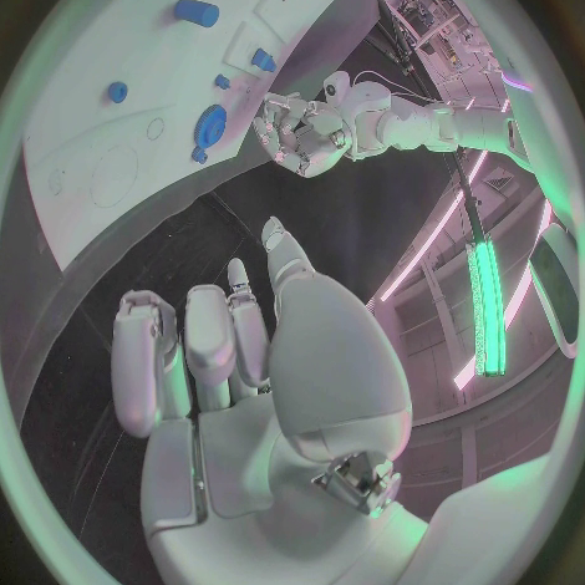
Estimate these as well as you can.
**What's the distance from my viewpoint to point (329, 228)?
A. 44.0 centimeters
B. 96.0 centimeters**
B.

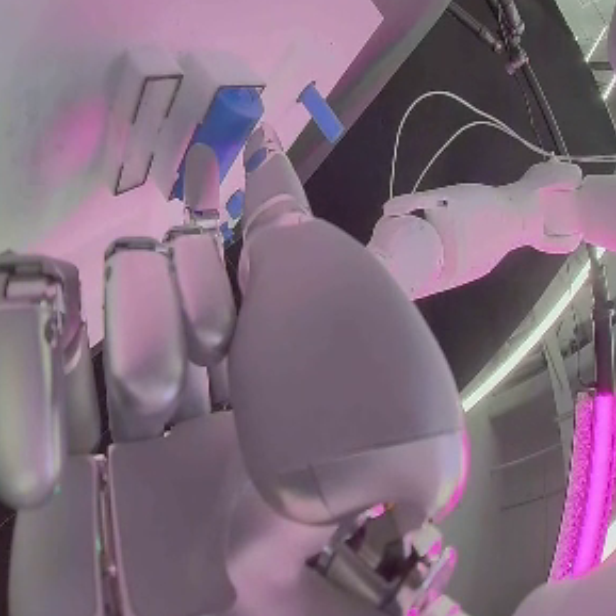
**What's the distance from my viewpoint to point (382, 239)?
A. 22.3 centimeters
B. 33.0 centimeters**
B.

